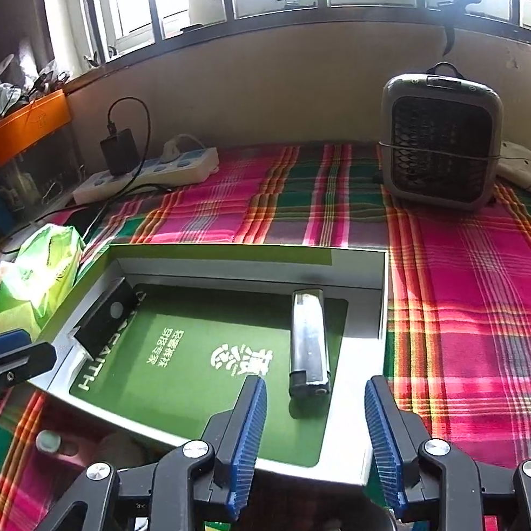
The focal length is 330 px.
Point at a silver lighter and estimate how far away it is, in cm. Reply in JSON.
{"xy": [309, 362], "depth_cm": 18.7}
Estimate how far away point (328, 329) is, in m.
0.215
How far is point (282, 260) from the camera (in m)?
0.233
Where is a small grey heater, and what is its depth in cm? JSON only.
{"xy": [438, 122], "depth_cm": 25.5}
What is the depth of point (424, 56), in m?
0.349
